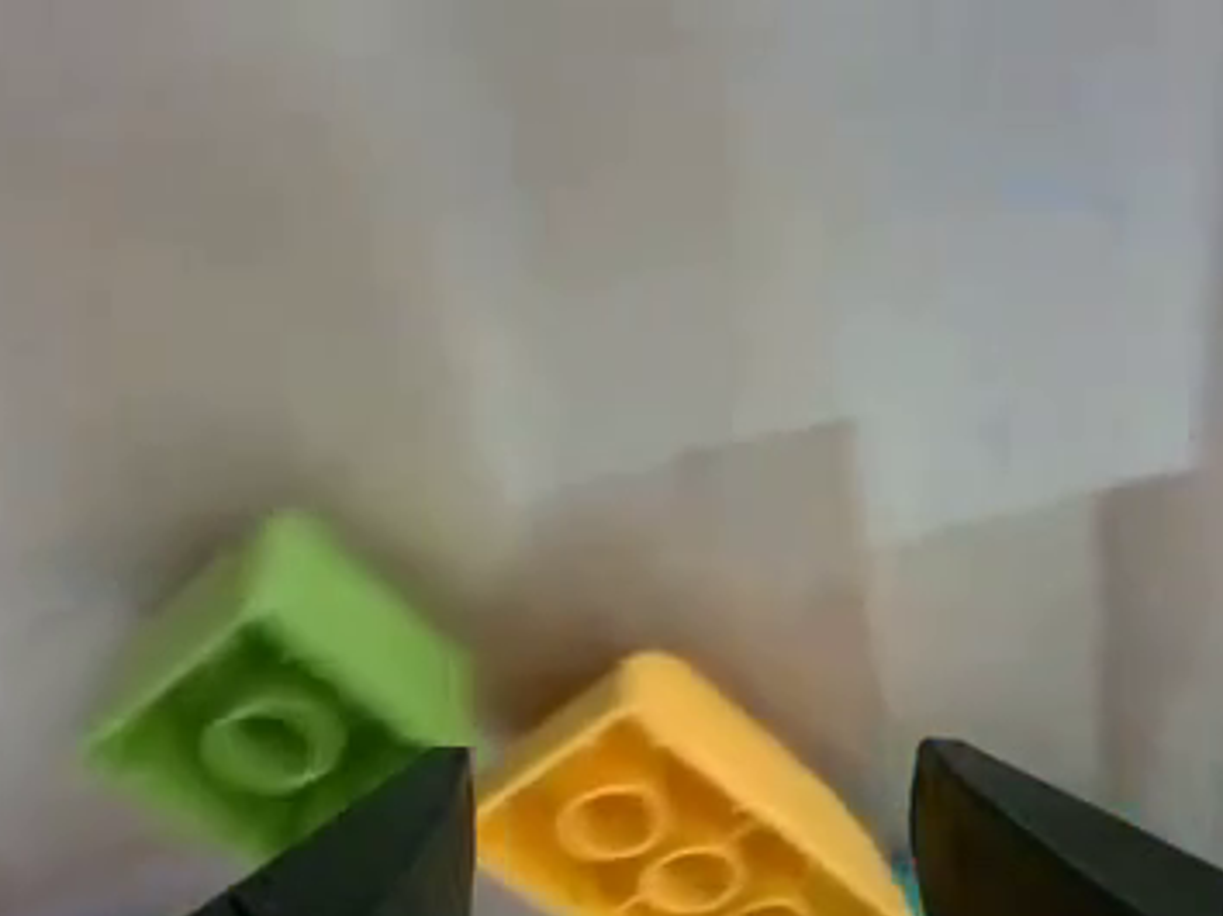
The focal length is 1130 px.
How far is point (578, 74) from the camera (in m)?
0.11
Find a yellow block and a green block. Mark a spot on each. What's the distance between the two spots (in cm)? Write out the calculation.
Yellow block: at (665, 827), depth ≈ 13.9 cm
Green block: at (288, 679), depth ≈ 12.5 cm
Offset in the image plane ≈ 4.7 cm
Depth offset = 13.9 - 12.5 = 1.4 cm
Distance = √(offset in the image plane² + depth offset²) = √(4.7² + 1.4²) = 4.9 cm
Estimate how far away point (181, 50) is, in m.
0.11
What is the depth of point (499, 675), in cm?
15.4
